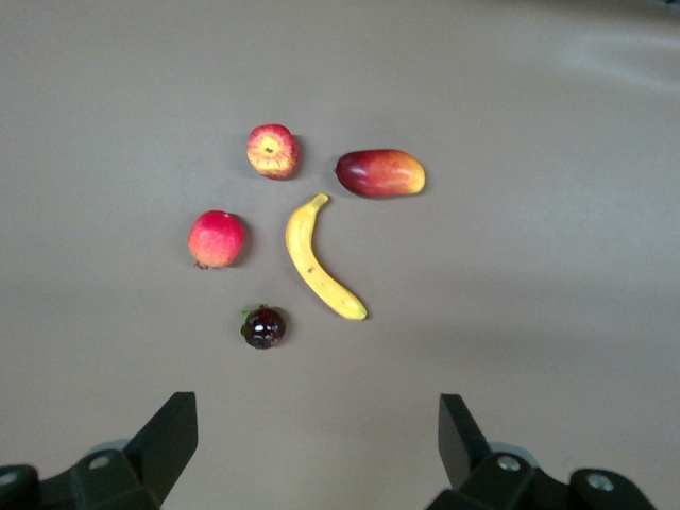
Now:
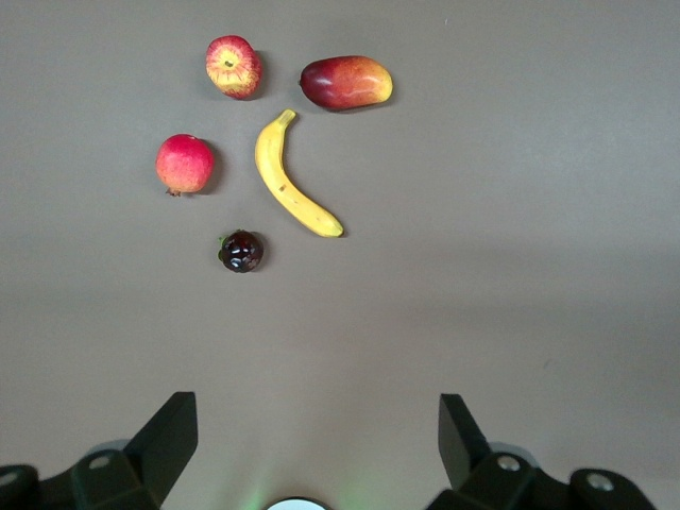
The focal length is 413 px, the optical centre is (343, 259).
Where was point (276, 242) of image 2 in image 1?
[299, 321]
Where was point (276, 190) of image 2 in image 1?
[304, 271]
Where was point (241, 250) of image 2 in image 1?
[265, 327]
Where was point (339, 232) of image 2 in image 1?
[363, 315]
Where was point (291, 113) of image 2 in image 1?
[324, 197]
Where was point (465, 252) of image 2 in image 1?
[489, 343]
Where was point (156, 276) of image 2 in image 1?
[175, 345]
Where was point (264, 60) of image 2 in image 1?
[302, 144]
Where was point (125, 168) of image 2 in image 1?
[157, 237]
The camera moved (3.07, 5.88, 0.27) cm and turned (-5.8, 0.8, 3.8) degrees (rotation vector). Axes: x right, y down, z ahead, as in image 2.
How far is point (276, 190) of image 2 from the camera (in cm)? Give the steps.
Same point in image 1: (304, 271)
Lens distortion: small
Corrected for the turn = (304, 271) rotated by (5.8, -0.8, -3.8) degrees = (298, 232)
Parallax in y = 232 − 190 = 42 px
Pixels from centre = 232 − 259 = -27 px
Depth = (focal length × move down − pixels from centre × move ahead) / parallax = (413 × 5.88 − (-27) × 0.27) / 42 = (2428.44 − (-7.29)) / 42 = 2435.73 / 42 = 58.0 cm
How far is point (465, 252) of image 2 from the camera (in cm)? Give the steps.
Same point in image 1: (489, 343)
Lens distortion: small
Corrected for the turn = (489, 343) rotated by (5.8, -0.8, -3.8) degrees = (484, 291)
Parallax in y = 291 − 252 = 39 px
Pixels from centre = 291 − 259 = 32 px
Depth = (focal length × move down − pixels from centre × move ahead) / parallax = (413 × 5.88 − 32 × 0.27) / 39 = (2428.44 − 8.64) / 39 = 2419.8 / 39 = 62.0 cm
